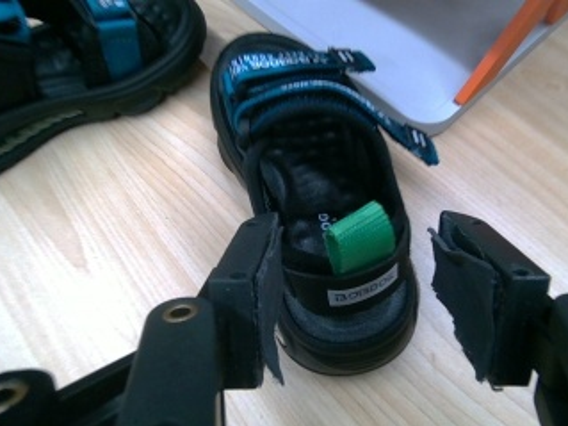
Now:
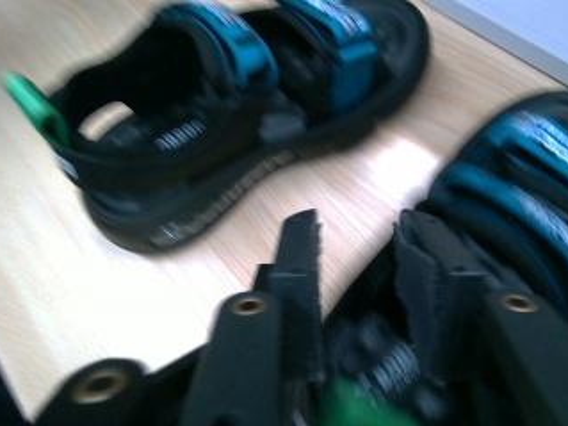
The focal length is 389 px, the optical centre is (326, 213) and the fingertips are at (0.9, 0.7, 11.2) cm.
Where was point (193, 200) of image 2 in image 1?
out of view
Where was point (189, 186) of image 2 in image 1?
out of view
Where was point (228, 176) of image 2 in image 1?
[9, 122]
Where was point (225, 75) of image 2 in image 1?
out of view
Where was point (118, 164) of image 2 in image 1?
out of view
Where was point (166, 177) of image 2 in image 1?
out of view
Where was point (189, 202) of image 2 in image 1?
out of view
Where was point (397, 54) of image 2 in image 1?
[173, 33]
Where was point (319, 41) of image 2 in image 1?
[84, 13]
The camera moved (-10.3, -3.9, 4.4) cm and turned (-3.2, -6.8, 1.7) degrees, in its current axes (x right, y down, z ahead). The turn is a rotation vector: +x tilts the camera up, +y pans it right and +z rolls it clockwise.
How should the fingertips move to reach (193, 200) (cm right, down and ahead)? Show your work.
Match in image 1: out of view, so can't triangulate
Depth by eye ≈ 17.6 cm
Right of the camera = (x − centre x) × depth / focal length = (193 − 326) × 17.6 / 389 = -6.0 cm
Down from the camera = (y − centre y) × depth / focal length = (200 − 213) × 17.6 / 389 = -0.6 cm
From the fingertips = (right, down, depth) − fingertips = (-6.0, -0.6, 17.6) − (0.9, 0.7, 11.2) = (-6.9, -1.3, 6.4) cm
Would the fingertips close on that exact spot? no
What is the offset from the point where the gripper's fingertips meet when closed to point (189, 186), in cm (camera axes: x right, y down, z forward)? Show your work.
Match in image 1: out of view, so can't triangulate
Depth by eye ≈ 17.5 cm
Right of the camera = (x − centre x) × depth / focal length = (189 − 326) × 17.5 / 389 = -6.2 cm
Down from the camera = (y − centre y) × depth / focal length = (186 − 213) × 17.5 / 389 = -1.2 cm
From the fingertips = (right, down, depth) − fingertips = (-6.2, -1.2, 17.5) − (0.9, 0.7, 11.2) = (-7.1, -1.9, 6.3) cm
Would the fingertips close on that exact spot? no
